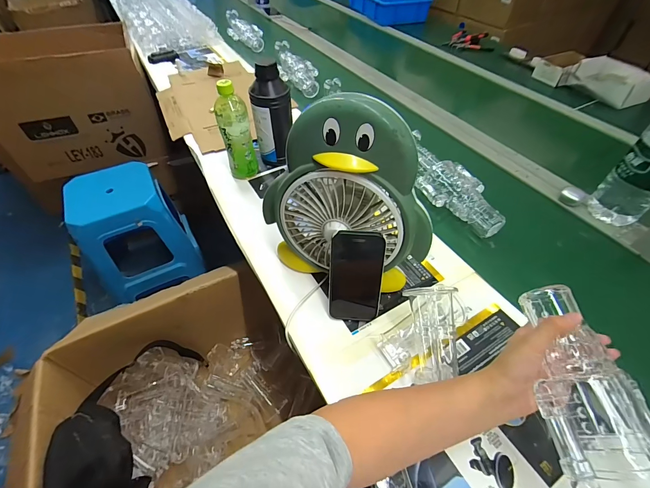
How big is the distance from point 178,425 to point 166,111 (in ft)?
2.79

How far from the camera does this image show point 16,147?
111.6 cm

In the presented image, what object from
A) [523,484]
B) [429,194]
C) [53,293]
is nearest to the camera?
[523,484]

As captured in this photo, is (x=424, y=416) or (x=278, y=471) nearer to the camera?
(x=278, y=471)

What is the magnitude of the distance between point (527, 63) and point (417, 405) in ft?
4.71

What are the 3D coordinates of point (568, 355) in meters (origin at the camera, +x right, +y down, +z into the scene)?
(0.250, 0.115, 0.320)

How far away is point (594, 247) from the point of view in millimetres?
673

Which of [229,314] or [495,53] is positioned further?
[495,53]

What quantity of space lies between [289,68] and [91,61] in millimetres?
662

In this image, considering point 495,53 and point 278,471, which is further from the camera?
point 495,53

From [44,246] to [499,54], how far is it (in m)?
2.30

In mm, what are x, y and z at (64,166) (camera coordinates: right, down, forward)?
(-1031, -307, 1233)

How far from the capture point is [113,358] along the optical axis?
0.66 meters

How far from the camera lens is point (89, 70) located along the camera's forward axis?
1049 mm

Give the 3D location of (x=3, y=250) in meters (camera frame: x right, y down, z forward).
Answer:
(-1.629, 0.032, 1.580)

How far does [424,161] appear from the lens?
27.84 inches

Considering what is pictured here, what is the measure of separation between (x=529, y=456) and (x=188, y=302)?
0.65 metres

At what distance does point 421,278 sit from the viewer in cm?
54.9

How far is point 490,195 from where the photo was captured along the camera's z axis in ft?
2.55

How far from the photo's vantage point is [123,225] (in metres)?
1.07

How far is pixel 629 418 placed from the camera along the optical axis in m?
0.31

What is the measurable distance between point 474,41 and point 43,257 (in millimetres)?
2271

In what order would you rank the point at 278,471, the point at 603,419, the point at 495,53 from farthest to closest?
1. the point at 495,53
2. the point at 603,419
3. the point at 278,471
